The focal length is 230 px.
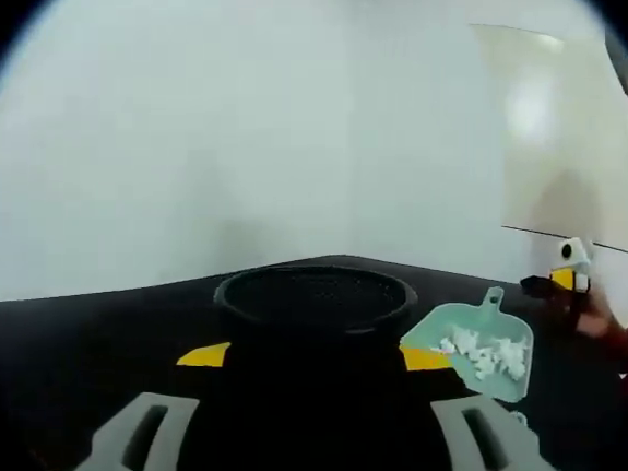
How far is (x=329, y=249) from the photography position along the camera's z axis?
0.726 meters

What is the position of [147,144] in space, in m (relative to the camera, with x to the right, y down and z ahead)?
(-0.276, -0.153, 0.290)

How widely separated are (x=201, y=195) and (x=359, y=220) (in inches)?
20.24

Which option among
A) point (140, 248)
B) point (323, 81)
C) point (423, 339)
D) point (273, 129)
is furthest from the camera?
point (323, 81)

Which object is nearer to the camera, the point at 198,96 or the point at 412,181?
the point at 198,96

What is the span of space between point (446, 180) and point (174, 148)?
2.166ft

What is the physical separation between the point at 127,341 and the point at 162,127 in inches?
13.18

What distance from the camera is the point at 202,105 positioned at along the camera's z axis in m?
0.352

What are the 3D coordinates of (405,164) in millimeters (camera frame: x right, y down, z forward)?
(277, -216, 638)

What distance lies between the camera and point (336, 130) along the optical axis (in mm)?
683

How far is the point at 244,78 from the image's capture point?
0.404 m

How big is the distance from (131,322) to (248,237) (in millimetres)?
323

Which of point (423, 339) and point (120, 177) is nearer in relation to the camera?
point (423, 339)

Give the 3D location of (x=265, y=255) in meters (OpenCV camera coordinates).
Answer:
(-0.113, 0.046, 0.537)

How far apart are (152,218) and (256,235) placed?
23.8 centimetres

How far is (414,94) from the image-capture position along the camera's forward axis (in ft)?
1.904

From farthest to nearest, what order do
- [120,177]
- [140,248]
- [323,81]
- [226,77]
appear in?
[323,81], [226,77], [140,248], [120,177]

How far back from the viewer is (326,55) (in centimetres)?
59.1

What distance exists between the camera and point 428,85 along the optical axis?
0.544 metres

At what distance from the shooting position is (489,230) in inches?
19.53

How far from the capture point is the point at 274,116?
493 mm

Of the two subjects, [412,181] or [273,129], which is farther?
[412,181]

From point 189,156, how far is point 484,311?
1.718 ft
